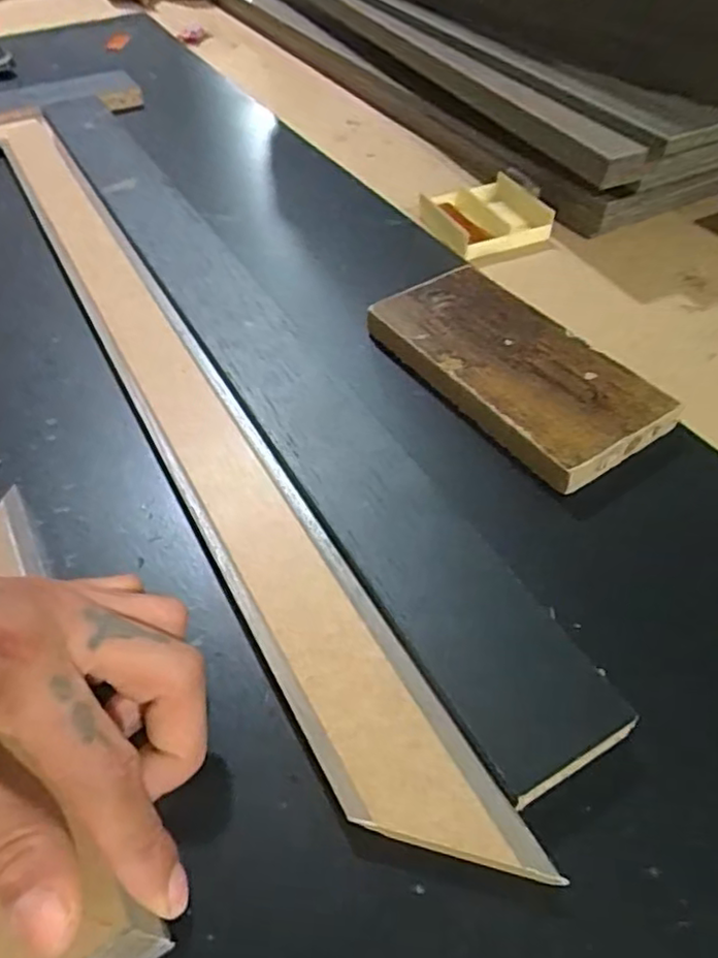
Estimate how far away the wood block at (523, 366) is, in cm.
33.6
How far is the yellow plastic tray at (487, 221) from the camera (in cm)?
45.0
